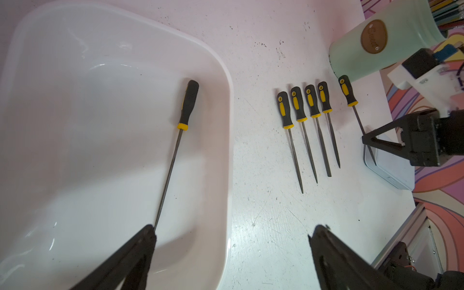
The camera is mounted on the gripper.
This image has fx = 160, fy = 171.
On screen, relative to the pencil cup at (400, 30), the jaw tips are lower.
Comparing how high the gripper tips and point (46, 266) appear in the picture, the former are higher.
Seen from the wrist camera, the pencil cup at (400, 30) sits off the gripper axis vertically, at 12 centimetres up.
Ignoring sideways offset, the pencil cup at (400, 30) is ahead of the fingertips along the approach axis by 27 centimetres.
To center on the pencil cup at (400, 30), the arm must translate right.
